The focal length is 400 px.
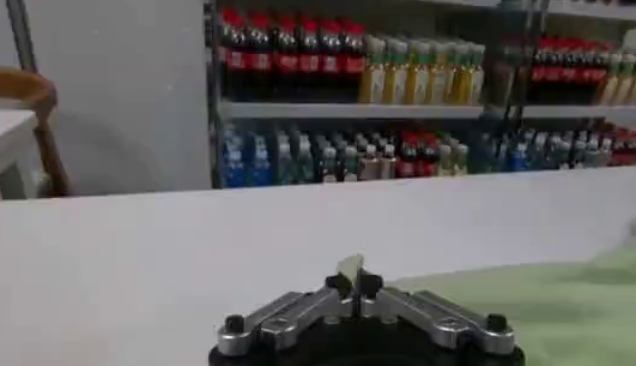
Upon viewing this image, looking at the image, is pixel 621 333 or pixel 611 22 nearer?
pixel 621 333

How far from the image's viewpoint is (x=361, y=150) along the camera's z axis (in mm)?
1360

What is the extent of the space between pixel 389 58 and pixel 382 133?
315 millimetres

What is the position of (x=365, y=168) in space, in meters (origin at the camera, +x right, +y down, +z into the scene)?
(0.162, -0.048, 1.322)

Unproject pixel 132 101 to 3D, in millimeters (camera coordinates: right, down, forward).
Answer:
(-745, -327, 1606)

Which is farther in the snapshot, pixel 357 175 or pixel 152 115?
pixel 152 115

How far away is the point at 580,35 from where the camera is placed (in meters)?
1.740

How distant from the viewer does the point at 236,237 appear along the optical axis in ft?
1.221

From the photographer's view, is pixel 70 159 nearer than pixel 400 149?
No

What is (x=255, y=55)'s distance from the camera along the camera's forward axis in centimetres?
111.3

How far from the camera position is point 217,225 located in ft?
1.282

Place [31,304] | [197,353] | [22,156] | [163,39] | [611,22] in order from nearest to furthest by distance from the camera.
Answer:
[197,353] → [31,304] → [22,156] → [163,39] → [611,22]

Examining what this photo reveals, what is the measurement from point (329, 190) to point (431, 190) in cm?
13.2

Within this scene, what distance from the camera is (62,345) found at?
247 mm

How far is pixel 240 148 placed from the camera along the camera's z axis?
1273mm

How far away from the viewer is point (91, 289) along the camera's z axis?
29.4 centimetres

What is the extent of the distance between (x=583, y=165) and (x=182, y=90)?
168.3cm

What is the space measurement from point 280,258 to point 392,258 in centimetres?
9.9

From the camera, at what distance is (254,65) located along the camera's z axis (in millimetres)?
1118

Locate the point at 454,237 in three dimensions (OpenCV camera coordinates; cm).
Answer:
(13.8, 5.4, 39.5)

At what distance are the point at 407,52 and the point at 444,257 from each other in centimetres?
103.2

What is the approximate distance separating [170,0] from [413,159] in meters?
1.076

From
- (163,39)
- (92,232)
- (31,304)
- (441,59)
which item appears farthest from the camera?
(163,39)
